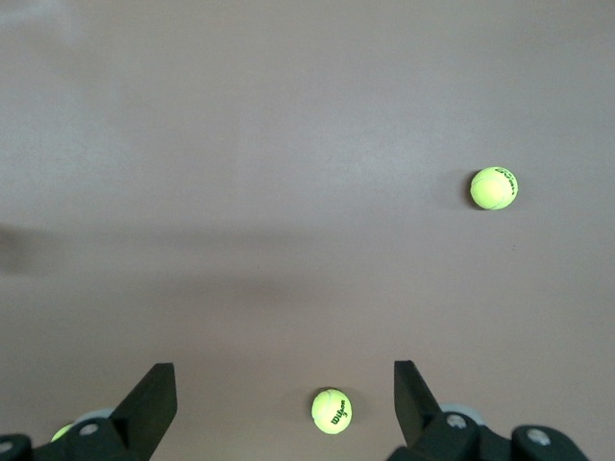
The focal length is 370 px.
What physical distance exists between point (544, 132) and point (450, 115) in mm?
156

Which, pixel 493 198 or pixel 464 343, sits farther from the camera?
pixel 464 343

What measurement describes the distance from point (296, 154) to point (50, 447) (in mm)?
544

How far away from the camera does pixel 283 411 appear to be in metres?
0.671

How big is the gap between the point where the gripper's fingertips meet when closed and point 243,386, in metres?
0.559

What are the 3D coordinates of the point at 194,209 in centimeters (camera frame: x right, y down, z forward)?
(-19.5, -3.8, 62.8)

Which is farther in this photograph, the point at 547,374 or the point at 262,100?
the point at 547,374

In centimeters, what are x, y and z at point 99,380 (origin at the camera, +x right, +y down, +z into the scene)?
(-38.4, 27.2, 67.2)

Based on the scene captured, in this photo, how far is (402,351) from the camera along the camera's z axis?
0.651m

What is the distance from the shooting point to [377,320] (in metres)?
0.645

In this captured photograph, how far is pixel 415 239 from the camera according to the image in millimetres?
626

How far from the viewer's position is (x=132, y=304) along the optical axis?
0.652 meters

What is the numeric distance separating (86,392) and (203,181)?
448 millimetres

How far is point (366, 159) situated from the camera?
0.612 metres

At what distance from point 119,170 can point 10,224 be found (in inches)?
8.64

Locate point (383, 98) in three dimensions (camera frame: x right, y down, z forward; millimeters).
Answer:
(120, -216, 599)

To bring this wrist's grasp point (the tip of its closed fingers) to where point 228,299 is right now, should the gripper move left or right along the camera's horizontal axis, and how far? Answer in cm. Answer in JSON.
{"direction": "left", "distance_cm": 13.1}

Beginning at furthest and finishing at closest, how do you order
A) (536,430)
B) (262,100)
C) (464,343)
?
(464,343)
(262,100)
(536,430)

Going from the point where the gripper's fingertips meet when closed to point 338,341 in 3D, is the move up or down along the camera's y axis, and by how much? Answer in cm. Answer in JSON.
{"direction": "down", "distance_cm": 13.2}

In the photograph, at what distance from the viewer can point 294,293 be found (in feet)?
2.108

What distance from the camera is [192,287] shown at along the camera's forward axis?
64.5cm

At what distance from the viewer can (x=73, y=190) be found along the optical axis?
2.061 feet

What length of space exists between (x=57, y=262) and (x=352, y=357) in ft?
1.784

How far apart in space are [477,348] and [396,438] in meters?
0.221

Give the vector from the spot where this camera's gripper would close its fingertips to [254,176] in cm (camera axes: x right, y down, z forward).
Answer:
(-8.1, -15.3, 45.5)

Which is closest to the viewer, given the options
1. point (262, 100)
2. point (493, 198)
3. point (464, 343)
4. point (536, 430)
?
point (536, 430)

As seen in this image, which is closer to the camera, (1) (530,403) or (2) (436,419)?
(2) (436,419)
